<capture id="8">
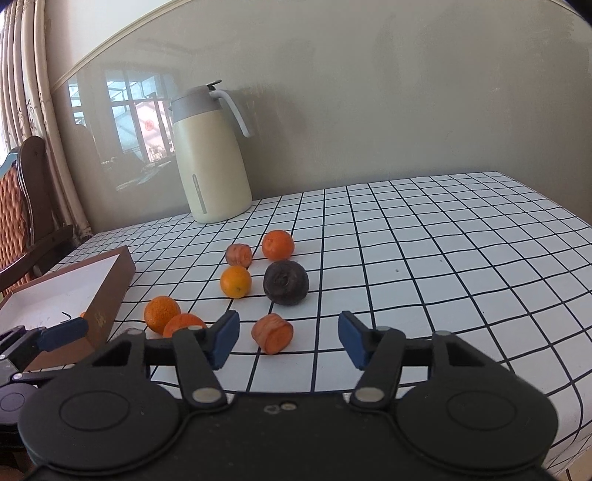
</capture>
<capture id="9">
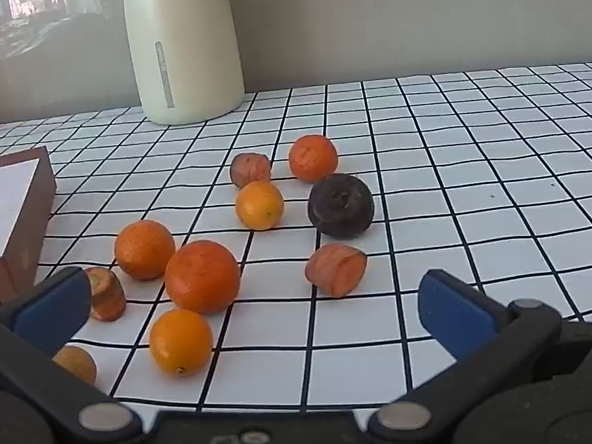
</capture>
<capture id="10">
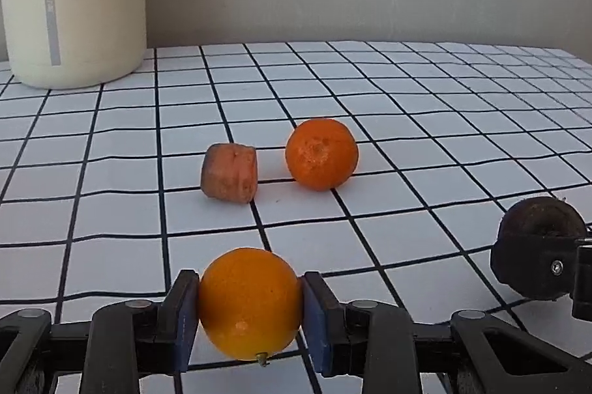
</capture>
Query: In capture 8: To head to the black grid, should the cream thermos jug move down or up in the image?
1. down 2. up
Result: 1. down
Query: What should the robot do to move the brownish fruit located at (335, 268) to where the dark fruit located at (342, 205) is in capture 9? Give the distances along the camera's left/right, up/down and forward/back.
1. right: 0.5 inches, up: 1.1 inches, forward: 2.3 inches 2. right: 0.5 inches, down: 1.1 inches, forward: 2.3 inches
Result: 1. right: 0.5 inches, up: 1.1 inches, forward: 2.3 inches
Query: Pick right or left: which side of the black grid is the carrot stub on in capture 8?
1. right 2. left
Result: 2. left
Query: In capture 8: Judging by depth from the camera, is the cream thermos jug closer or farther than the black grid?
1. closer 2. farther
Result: 2. farther
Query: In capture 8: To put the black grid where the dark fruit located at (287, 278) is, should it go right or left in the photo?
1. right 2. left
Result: 2. left
